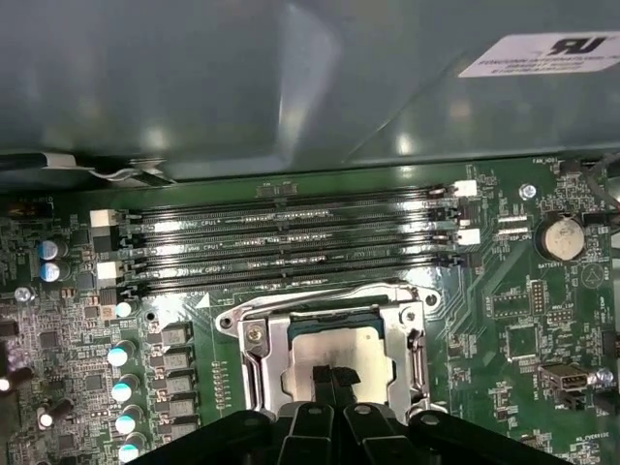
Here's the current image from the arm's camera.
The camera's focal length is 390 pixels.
Which is further into the scene, the surface at (358, 119) or the surface at (200, 394)? Reply in plain English. It would be the surface at (200, 394).
quick check: the surface at (162, 131) or the surface at (348, 76) closer to cam? Reply in plain English. The surface at (348, 76) is closer to the camera.
Which sits further from the lens, the surface at (226, 98) or the surface at (325, 328)? Reply in plain English. The surface at (325, 328) lies farther out.
What's the range from the camera to the surface at (102, 338)? A rough figure will do. Reply in plain English. 6 inches or so.
I want to know how far the surface at (102, 338) is from the surface at (226, 98). A rough figure will do. Reply in plain English. Looks like 5 inches.
Give an estimate of the distance between the surface at (358, 119) and the surface at (325, 328). A rough figure will do. Reply in plain English. Around 4 inches, point to point.
Tell me how far it is between the surface at (162, 131) and the surface at (348, 76). A rough figure will do. Reply in plain English. Estimated: 2 inches.
